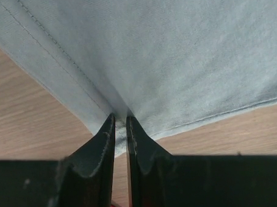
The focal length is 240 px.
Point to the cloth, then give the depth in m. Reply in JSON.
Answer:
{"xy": [139, 27], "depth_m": 0.104}

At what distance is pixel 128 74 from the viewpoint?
124 mm

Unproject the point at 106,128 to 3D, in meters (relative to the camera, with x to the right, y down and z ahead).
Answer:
(-0.016, 0.012, 0.119)

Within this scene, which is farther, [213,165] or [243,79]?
[243,79]

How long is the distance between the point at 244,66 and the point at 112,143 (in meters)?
0.08

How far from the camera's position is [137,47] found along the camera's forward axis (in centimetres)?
11.2

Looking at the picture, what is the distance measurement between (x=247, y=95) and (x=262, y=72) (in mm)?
17

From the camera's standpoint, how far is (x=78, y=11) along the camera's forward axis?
9.7 cm

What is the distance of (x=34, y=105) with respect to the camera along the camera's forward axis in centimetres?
14.2

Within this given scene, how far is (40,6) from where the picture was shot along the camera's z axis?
0.312 ft

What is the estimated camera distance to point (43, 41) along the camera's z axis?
108 mm

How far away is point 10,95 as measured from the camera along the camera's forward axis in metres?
0.14

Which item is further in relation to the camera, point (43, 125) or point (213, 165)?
point (43, 125)

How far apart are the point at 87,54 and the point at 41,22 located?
0.083ft

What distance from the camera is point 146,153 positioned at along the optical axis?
88 millimetres

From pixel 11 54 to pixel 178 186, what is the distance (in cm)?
11.1

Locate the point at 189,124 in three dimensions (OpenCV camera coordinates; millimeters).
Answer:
(33, 13, 158)

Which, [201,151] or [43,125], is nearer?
[43,125]
